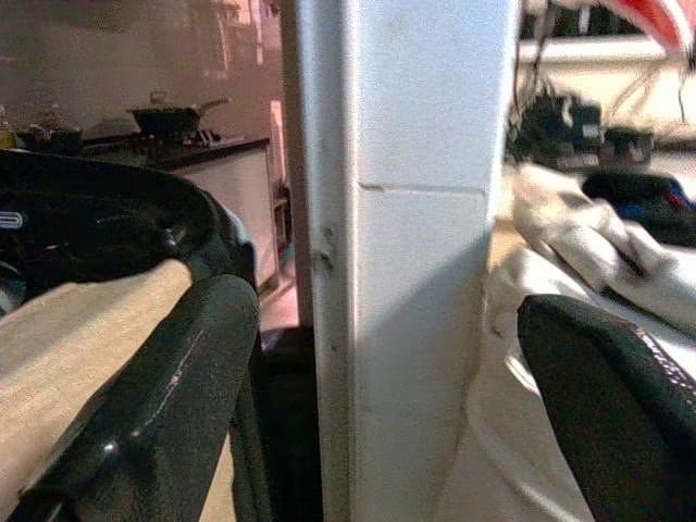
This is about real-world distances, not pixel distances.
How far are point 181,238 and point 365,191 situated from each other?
0.18 metres

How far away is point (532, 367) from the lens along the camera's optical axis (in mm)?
99

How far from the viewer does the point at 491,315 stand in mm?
341

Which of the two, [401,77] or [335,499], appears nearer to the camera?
[401,77]

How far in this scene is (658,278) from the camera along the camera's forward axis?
246mm

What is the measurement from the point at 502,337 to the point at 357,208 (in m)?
0.19

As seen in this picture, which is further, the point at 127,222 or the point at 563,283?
the point at 127,222

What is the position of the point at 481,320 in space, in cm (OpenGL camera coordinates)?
(12.9, -5.8, -44.4)

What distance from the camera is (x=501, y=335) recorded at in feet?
1.07

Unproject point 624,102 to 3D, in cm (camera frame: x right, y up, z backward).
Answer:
(59.9, 35.3, -96.9)

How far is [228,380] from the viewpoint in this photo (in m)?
0.09

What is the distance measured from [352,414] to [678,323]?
37.4cm

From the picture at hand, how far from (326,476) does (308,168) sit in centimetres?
40.7

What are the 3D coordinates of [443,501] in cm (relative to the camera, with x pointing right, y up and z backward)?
(8.4, -22.3, -41.3)

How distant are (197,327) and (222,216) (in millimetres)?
302

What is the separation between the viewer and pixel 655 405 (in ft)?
0.20

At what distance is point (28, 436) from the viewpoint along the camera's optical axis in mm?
174

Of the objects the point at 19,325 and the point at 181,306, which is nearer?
the point at 181,306

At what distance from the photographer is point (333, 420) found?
545mm

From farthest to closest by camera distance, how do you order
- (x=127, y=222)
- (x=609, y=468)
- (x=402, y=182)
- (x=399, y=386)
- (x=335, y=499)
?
(x=335, y=499) > (x=399, y=386) > (x=402, y=182) > (x=127, y=222) > (x=609, y=468)

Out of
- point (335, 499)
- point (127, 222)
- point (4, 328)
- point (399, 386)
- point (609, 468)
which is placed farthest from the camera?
point (335, 499)

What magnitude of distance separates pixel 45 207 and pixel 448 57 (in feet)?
1.19

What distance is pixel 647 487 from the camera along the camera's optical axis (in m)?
0.06
